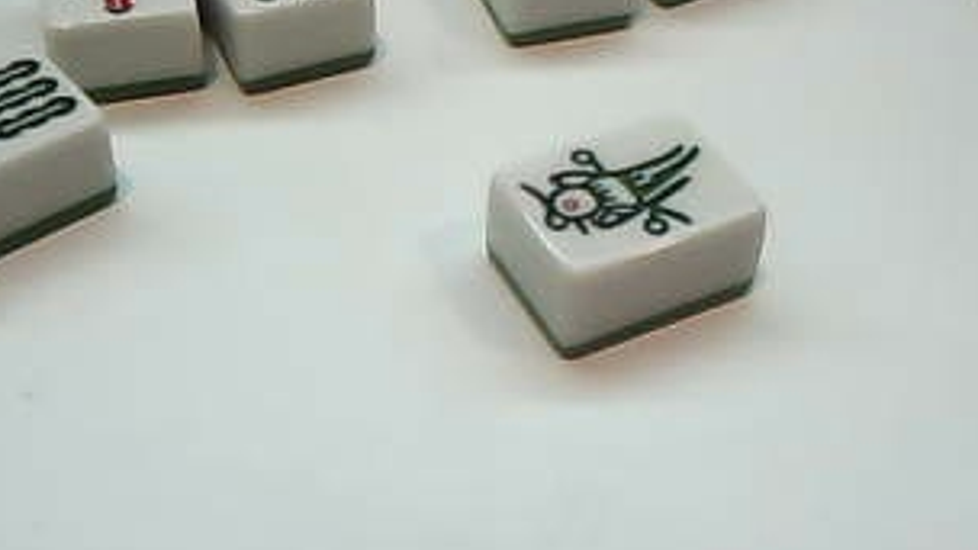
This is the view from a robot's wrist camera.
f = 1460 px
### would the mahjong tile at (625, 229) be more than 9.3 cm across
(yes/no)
No

